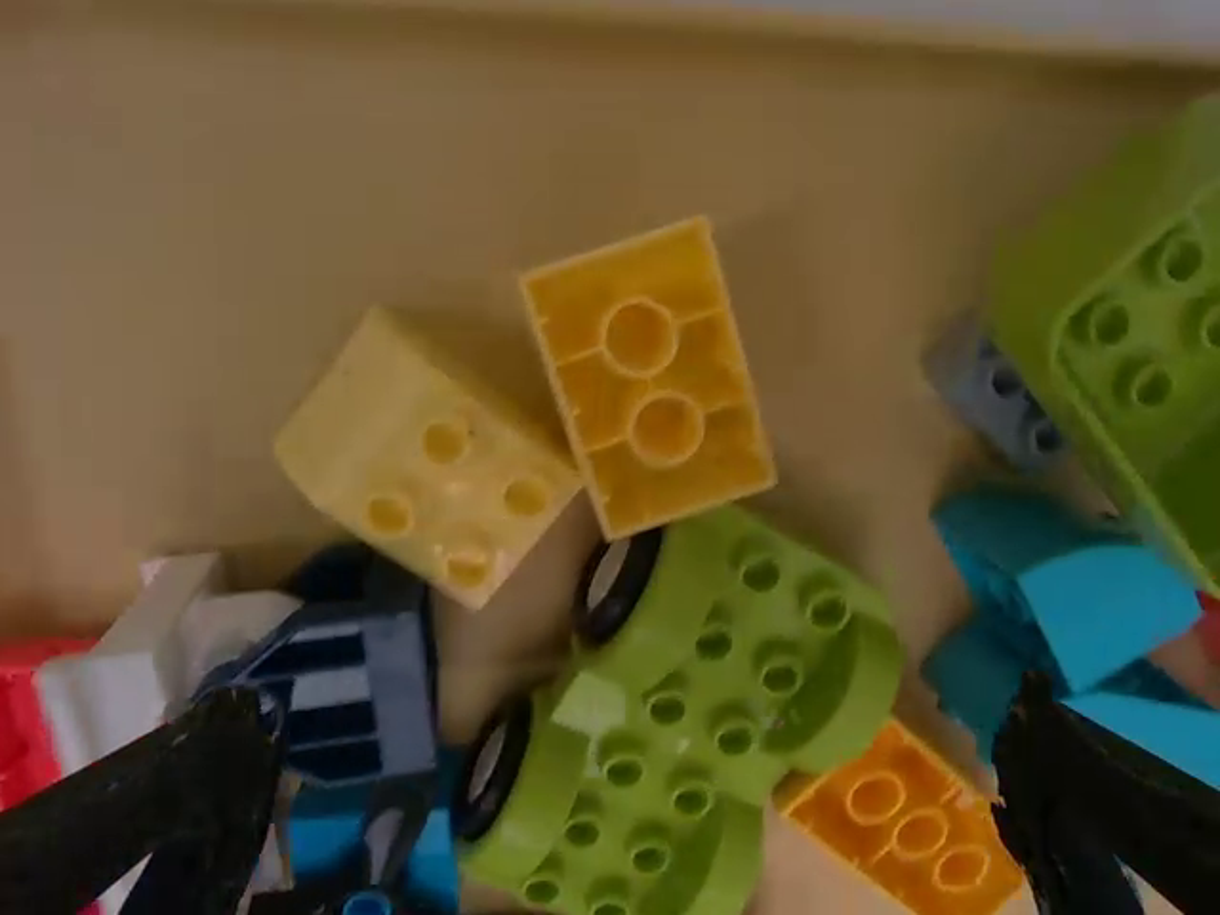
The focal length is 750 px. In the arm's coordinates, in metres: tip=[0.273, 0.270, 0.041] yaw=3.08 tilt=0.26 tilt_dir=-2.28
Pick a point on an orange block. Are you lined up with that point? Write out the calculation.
Orange block: pixel (649, 372)
Where the gripper would land: (581, 555)
Error right in the image ≈ 0.011 m
Error up in the image ≈ 0.040 m
Image right, in the arm's axes = (cos(yaw), sin(yaw)) = (cos(3.08), sin(3.08)) = (-0.998, 0.062)
Image up, in the arm's axes = (-sin(yaw), cos(yaw)) = (-0.062, -0.998)
Move = error right × image right + error up × image up = 0.011 × (-0.998, 0.062) + 0.040 × (-0.062, -0.998) = (-0.013, -0.039) m
New position = tip + move = (0.273, 0.270) + (-0.013, -0.039) = (0.260, 0.231) m
Length of the move = √((-0.013)² + (-0.039)²) = 0.041 m
Lined up (within 0.02 m)? 0.041 ≥ 0.02, so no
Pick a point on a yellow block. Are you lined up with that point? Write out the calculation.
Yellow block: pixel (429, 460)
Where the gripper would land: (581, 555)
Error right in the image ≈ -0.028 m
Error up in the image ≈ 0.025 m
Image right, in the arm's axes = (cos(yaw), sin(yaw)) = (cos(3.08), sin(3.08)) = (-0.998, 0.062)
Image up, in the arm's axes = (-sin(yaw), cos(yaw)) = (-0.062, -0.998)
Move = error right × image right + error up × image up = -0.028 × (-0.998, 0.062) + 0.025 × (-0.062, -0.998) = (0.026, -0.027) m
New position = tip + move = (0.273, 0.270) + (0.026, -0.027) = (0.299, 0.243) m
Length of the move = √(0.026² + (-0.027)²) = 0.037 m
Lined up (within 0.02 m)? 0.037 ≥ 0.02, so no
